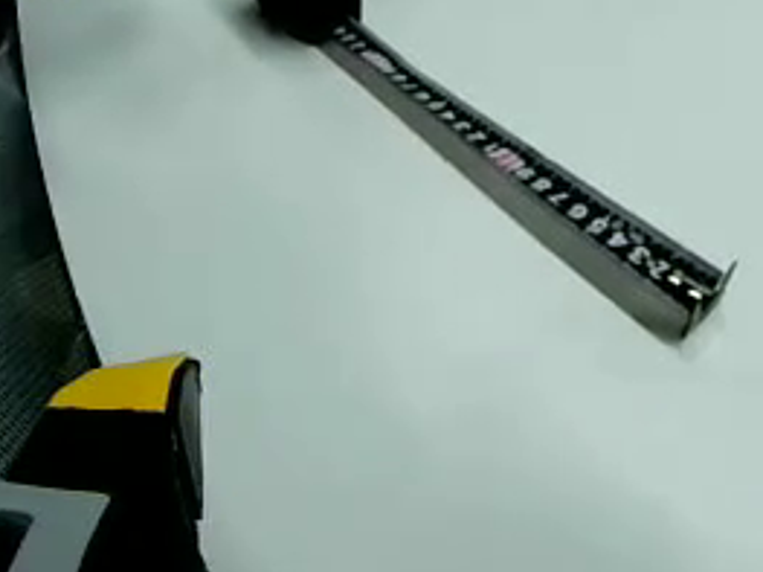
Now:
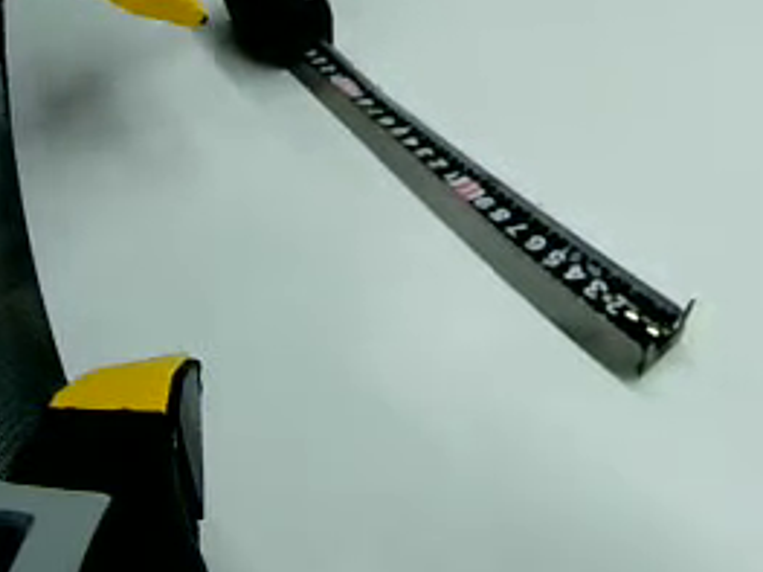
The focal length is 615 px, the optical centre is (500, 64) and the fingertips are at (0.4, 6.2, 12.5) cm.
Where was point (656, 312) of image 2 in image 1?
[698, 275]
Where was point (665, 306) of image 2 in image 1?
[706, 270]
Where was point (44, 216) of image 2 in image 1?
[67, 192]
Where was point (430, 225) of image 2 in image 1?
[469, 195]
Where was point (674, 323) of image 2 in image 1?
[715, 286]
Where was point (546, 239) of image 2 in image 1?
[588, 208]
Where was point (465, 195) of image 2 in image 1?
[505, 167]
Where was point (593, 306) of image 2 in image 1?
[638, 271]
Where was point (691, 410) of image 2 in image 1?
[719, 384]
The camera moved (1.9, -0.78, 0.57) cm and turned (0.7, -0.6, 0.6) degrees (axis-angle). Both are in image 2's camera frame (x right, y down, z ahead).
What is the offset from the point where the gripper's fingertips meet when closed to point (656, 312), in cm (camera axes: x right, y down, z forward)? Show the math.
Same point in image 1: (698, 275)
Lens distortion: too large to triangulate
Depth by eye ≈ 19.0 cm
Right of the camera ≈ 5.2 cm
Down from the camera ≈ 8.3 cm
Offset = (right, down, depth) - fingertips = (5.2, 8.3, 19.0) - (0.4, 6.2, 12.5) = (4.8, 2.1, 6.5) cm
Between the fingers? no
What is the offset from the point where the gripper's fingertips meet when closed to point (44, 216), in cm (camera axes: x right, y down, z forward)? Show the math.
Same point in image 1: (67, 192)
Lens distortion: too large to triangulate
Depth by eye ≈ 24.0 cm
Right of the camera ≈ -22.9 cm
Down from the camera ≈ 7.6 cm
Offset = (right, down, depth) - fingertips = (-22.9, 7.6, 24.0) - (0.4, 6.2, 12.5) = (-23.3, 1.4, 11.5) cm
Between the fingers? no
